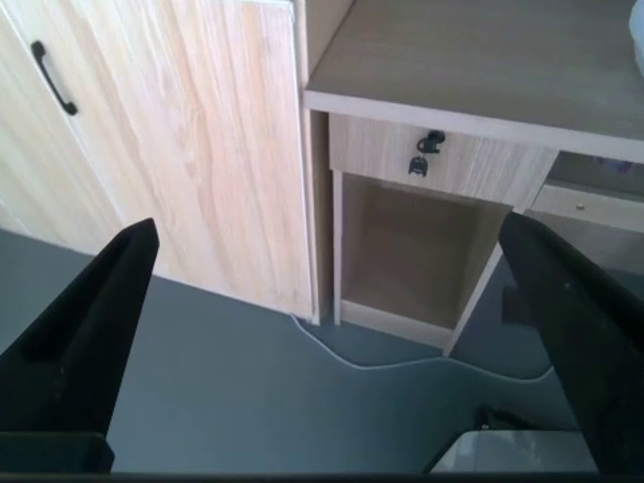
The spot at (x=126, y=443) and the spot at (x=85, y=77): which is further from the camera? The spot at (x=126, y=443)
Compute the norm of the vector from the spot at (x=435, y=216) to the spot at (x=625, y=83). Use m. Around 0.631 m
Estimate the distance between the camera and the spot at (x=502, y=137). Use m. Around 0.544 m
